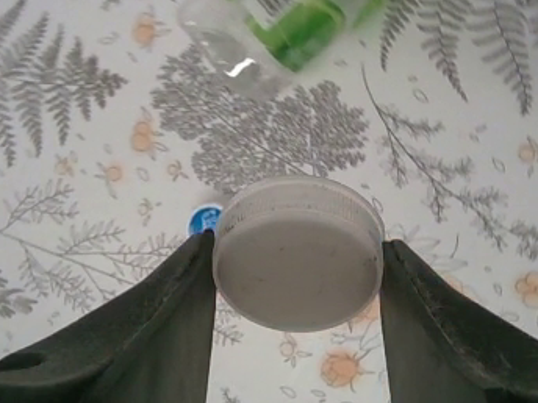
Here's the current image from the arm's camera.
Question: Width of the white bottle cap at (297, 253) please. Report lengths in meters. Roughly is fine. Answer in a sentence.
Answer: From the image, the width of the white bottle cap at (297, 253) is estimated at 0.04 m.

Question: Tell me how far into the scene the white bottle cap at (297, 253) sits, measured from the camera. Report lengths in meters. Roughly is fine. Answer in a sentence.
Answer: The white bottle cap at (297, 253) lies at roughly 0.14 m from the camera.

